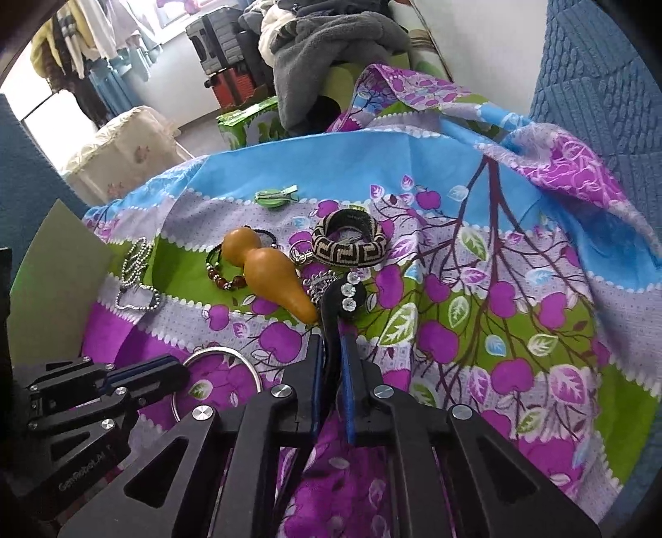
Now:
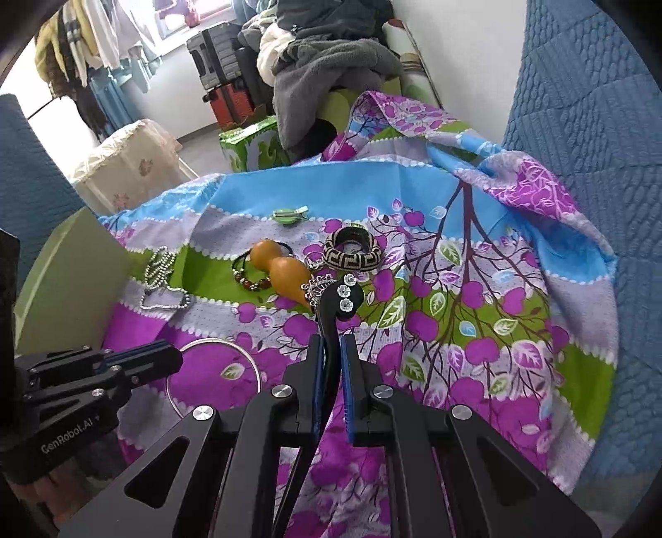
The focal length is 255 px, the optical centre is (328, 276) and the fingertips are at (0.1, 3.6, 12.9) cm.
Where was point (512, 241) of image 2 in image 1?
[548, 232]
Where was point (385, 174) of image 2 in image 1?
[392, 146]
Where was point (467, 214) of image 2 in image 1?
[494, 196]
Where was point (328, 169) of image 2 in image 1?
[325, 142]
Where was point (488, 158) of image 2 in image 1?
[515, 131]
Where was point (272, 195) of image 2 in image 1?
[259, 175]
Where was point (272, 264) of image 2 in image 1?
[248, 257]
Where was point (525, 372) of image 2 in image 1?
[563, 407]
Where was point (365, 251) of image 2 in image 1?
[367, 240]
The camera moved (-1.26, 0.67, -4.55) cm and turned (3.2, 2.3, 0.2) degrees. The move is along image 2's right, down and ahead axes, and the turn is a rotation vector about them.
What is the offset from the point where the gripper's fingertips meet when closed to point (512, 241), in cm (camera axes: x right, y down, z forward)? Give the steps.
Same point in image 1: (548, 232)
Lens distortion: too large to triangulate
Depth by eye ≈ 18.2 cm
Right of the camera ≈ 16.4 cm
Down from the camera ≈ -3.1 cm
Offset = (right, down, depth) - fingertips = (16.4, -3.1, 18.2) - (0.1, 3.6, 12.9) = (16.3, -6.7, 5.3) cm
Between the fingers? no
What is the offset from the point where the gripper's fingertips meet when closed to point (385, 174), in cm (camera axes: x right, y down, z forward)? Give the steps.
Same point in image 1: (392, 146)
Lens distortion: too large to triangulate
Depth by eye ≈ 23.8 cm
Right of the camera ≈ 5.7 cm
Down from the camera ≈ -10.3 cm
Offset = (right, down, depth) - fingertips = (5.7, -10.3, 23.8) - (0.1, 3.6, 12.9) = (5.6, -13.9, 10.9) cm
Between the fingers? no
